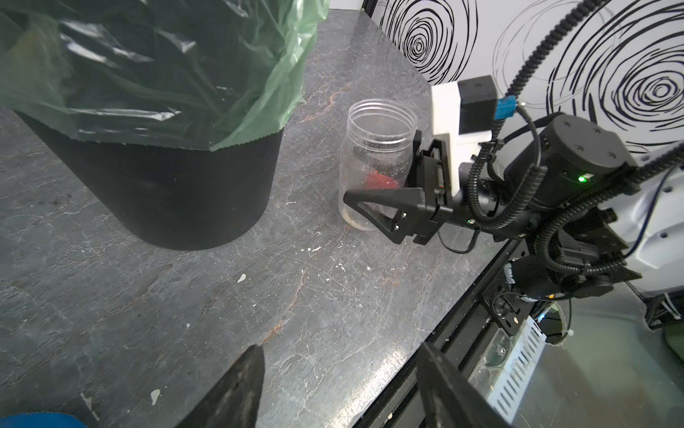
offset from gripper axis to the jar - 1.4 inches right and 1.4 inches up
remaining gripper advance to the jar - 6.6 inches
